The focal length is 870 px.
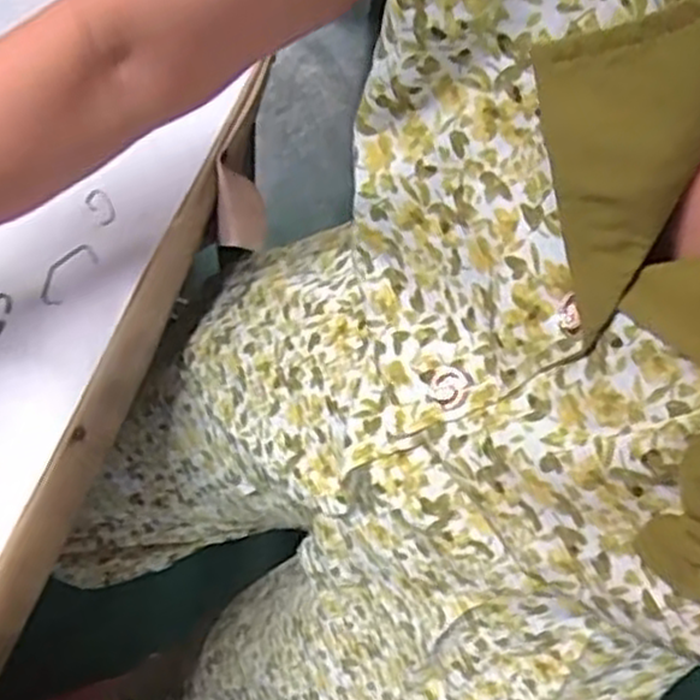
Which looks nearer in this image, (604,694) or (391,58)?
(391,58)

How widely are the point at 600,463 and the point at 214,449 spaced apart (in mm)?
312

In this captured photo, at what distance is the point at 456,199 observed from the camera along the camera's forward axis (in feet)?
1.131

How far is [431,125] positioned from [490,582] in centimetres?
22.0

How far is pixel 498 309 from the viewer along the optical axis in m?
0.348

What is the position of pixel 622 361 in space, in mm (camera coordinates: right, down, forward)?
(91, 4, 299)

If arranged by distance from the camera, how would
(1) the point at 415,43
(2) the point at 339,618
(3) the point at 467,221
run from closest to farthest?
(1) the point at 415,43 → (3) the point at 467,221 → (2) the point at 339,618

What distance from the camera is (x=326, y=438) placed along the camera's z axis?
472 mm

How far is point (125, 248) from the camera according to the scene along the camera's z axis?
0.505m

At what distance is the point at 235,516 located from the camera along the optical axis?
24.62 inches

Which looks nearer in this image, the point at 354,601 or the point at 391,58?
the point at 391,58

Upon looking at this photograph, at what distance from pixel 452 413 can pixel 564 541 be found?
0.232ft

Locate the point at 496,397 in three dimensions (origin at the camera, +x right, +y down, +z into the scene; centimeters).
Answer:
(6.0, 2.0, 36.6)

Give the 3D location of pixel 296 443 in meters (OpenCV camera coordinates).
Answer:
(-0.031, 0.053, 0.492)

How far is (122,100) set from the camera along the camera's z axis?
1.284 feet

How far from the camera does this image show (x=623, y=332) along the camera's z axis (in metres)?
0.295

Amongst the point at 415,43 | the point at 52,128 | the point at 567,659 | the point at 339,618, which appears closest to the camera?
the point at 415,43

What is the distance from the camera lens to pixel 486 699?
491 mm

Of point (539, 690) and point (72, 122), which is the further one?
point (539, 690)

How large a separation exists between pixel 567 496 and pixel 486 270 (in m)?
0.091

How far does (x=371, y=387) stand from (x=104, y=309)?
6.93 inches

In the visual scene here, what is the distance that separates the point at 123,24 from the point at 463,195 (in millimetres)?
169

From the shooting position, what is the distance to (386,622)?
51.4 centimetres
